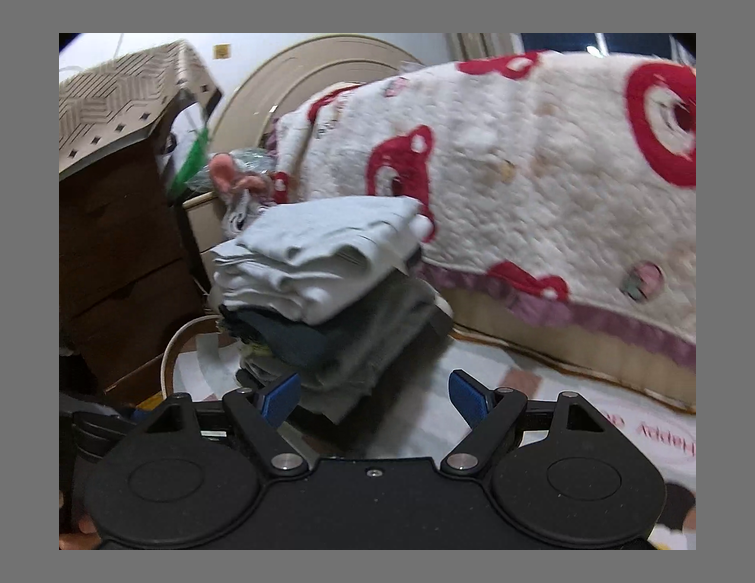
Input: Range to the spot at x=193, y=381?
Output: 571 mm
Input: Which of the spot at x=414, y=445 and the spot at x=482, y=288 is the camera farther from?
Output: the spot at x=482, y=288
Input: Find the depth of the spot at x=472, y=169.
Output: 459 mm
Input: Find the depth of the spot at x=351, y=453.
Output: 343 mm
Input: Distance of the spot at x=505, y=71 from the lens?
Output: 352 mm
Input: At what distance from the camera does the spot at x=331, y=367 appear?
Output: 332 mm
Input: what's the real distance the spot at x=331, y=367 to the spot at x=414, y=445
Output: 182 mm
